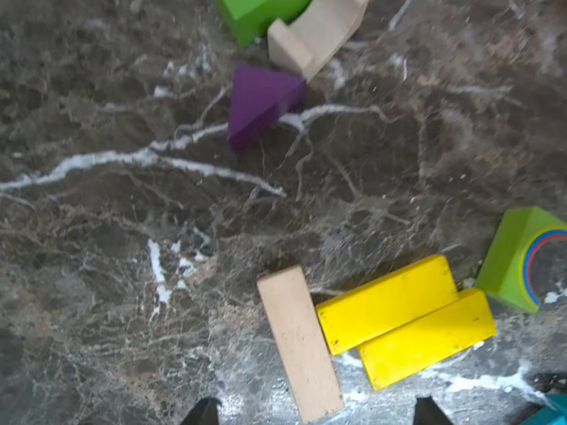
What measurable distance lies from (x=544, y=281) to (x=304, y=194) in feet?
0.597

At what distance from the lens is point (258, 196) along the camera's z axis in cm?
21.6

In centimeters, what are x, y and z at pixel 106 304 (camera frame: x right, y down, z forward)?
(-11.1, 5.5, 21.2)

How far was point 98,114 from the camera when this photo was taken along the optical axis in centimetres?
22.0

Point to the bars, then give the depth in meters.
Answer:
(385, 304), 0.196 meters

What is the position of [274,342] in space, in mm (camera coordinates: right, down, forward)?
(-5, 81, 210)

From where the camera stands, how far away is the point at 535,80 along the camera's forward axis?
220mm

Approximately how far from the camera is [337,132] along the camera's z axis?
0.717 ft

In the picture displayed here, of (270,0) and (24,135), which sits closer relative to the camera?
(270,0)

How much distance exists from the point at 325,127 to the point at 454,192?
0.099 metres

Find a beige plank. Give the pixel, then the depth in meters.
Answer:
(299, 343), 0.195 meters

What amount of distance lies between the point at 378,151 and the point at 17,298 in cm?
24.6

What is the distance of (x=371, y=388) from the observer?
8.15 inches

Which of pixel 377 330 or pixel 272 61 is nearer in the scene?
pixel 377 330

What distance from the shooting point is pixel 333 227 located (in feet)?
0.703

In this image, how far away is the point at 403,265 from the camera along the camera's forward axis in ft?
0.697

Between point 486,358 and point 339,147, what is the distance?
0.173 metres

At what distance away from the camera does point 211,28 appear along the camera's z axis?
22.3cm
